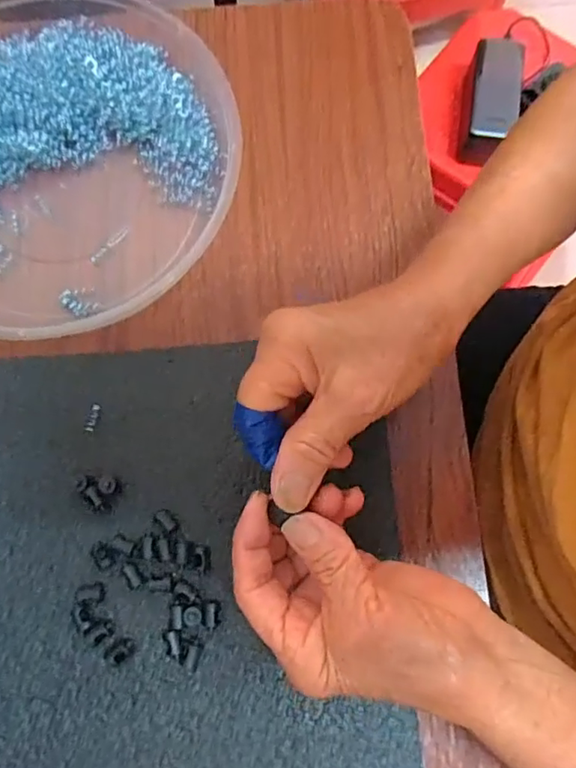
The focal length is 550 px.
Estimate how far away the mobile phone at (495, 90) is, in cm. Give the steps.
Edge pixels: (502, 37), (491, 141)
Real size across the view ≈ 11.5 cm
Apparent size = √((502 - 491)² + (141 - 37)²) = 105 px
Depth = focal length · real size / apparent size = 550 · 11.5 / 105 = 60.2 cm
